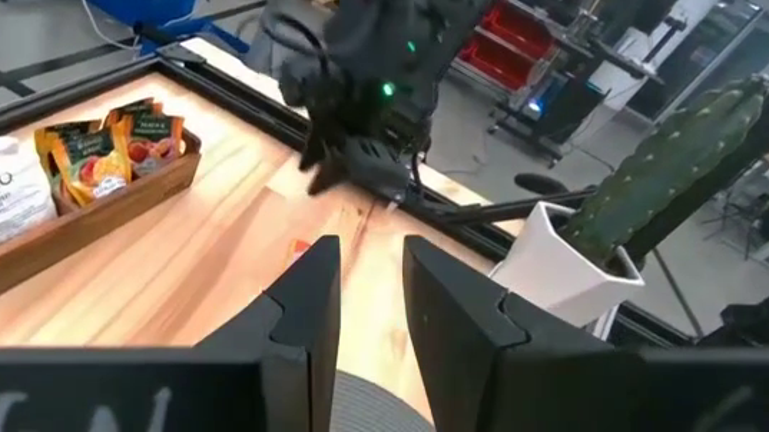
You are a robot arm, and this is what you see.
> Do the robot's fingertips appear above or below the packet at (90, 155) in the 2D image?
below
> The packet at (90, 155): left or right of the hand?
left
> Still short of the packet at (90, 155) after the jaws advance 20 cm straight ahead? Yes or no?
yes
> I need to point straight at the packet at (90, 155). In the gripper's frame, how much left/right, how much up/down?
left by 23.1 cm and down by 6.8 cm
